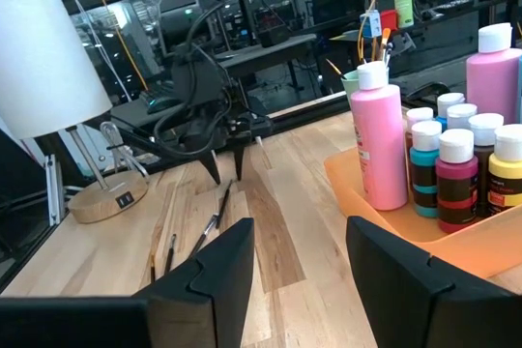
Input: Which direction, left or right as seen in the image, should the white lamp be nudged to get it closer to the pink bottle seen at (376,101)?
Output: right
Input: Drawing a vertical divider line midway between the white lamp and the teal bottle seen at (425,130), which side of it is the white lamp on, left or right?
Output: left
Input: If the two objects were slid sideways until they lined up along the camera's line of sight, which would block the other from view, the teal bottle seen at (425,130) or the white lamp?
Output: the teal bottle
